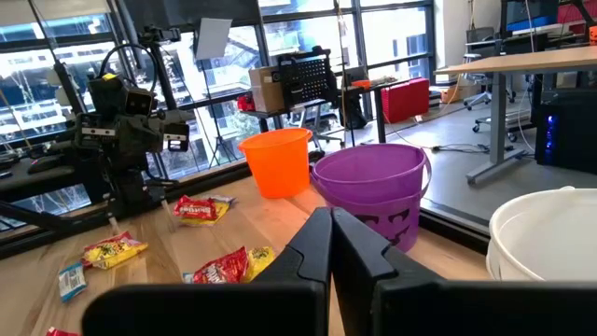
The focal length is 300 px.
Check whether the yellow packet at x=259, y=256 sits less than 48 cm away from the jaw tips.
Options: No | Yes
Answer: Yes
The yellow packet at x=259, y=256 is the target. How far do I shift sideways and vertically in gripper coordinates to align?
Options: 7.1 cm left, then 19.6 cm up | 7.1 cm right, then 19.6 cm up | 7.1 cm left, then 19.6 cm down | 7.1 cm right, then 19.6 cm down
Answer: 7.1 cm left, then 19.6 cm down
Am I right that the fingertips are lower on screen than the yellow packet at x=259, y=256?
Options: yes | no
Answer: no
